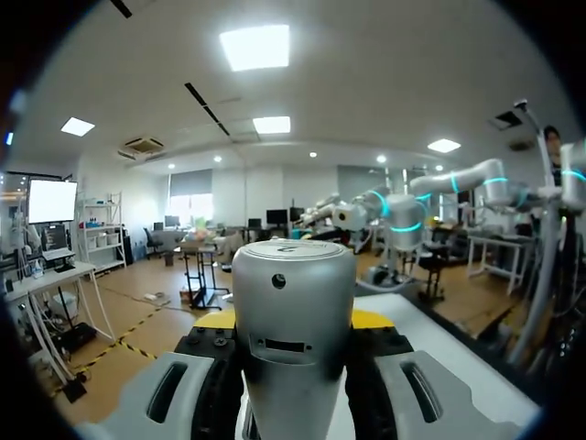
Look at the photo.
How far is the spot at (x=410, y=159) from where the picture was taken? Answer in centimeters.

436.2 cm from the camera.

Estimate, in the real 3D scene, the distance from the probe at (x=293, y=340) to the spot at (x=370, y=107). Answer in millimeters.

Straight line: 3084 mm.

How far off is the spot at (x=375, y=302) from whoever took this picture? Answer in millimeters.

Around 638 mm.

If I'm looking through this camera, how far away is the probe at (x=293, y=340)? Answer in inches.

I'd estimate 2.6 in.

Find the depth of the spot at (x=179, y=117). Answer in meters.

It's 2.208 m away.

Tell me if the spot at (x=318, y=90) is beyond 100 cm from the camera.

yes

